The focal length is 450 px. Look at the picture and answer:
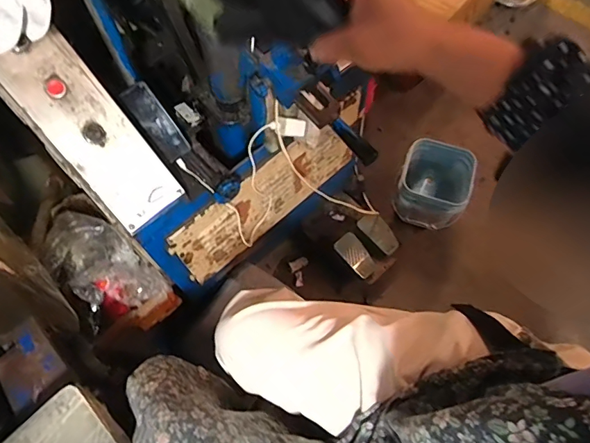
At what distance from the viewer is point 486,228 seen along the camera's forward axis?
133.2cm

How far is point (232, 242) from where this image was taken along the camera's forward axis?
1120 millimetres

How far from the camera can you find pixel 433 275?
4.804 ft

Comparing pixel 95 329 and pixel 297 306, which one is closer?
pixel 297 306

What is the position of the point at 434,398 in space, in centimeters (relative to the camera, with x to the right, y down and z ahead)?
(15.1, 19.2, 49.1)

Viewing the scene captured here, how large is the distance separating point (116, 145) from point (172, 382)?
1.386ft

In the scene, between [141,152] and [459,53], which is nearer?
[459,53]

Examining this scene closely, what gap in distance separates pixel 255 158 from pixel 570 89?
65.6cm

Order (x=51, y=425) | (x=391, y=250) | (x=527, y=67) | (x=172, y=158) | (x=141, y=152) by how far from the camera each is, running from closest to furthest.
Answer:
(x=527, y=67)
(x=51, y=425)
(x=141, y=152)
(x=172, y=158)
(x=391, y=250)

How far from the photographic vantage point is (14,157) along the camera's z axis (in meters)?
1.39

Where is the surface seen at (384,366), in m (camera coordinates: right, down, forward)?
(0.108, 0.176, 0.551)

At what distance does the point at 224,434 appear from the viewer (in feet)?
1.79

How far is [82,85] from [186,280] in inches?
19.95

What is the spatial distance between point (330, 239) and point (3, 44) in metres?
1.05

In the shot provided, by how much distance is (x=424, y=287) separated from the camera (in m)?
1.46

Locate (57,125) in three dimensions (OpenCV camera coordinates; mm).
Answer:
(-399, -161, 760)

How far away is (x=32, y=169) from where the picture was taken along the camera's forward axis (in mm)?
1324

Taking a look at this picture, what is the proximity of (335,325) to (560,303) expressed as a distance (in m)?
1.01

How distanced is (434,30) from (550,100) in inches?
4.38

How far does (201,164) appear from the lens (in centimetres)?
91.8

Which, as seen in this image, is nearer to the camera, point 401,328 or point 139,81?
point 401,328

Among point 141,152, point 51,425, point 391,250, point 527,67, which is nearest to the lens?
point 527,67

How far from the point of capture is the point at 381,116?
1677 mm
